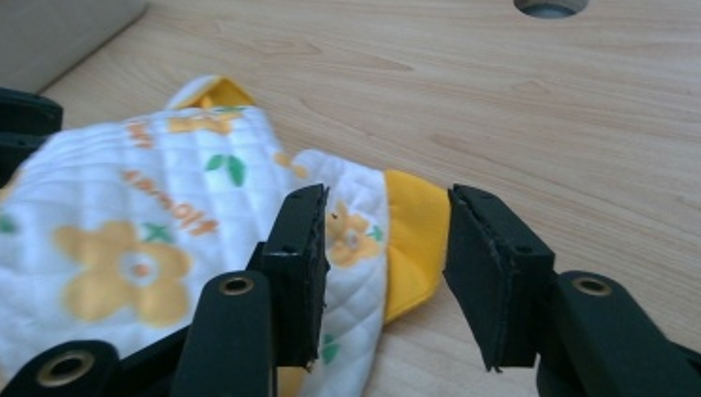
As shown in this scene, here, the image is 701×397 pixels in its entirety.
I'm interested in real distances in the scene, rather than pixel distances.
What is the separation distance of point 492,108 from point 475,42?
66 millimetres

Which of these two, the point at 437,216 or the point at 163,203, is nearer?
the point at 163,203

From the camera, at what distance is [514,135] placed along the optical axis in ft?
0.723

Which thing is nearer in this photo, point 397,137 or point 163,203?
point 163,203

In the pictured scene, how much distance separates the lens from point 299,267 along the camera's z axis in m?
0.073

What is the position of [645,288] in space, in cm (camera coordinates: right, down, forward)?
(11.8, 3.6, 16.3)

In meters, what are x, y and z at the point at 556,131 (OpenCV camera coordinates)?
(0.110, -0.036, 0.218)

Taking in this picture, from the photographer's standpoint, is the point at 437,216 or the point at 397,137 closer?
the point at 437,216

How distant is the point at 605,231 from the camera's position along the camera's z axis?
0.589 ft

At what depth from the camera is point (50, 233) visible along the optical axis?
0.394 feet

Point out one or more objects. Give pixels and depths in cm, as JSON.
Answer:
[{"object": "cloth", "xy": [188, 222], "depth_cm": 13.2}]

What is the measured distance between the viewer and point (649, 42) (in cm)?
24.8

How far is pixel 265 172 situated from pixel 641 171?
17.7cm

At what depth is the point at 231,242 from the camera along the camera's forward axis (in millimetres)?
128

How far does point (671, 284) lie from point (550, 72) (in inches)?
5.45

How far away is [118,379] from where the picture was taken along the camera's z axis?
0.057 meters

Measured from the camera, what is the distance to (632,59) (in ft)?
0.793

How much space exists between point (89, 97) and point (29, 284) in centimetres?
24.3
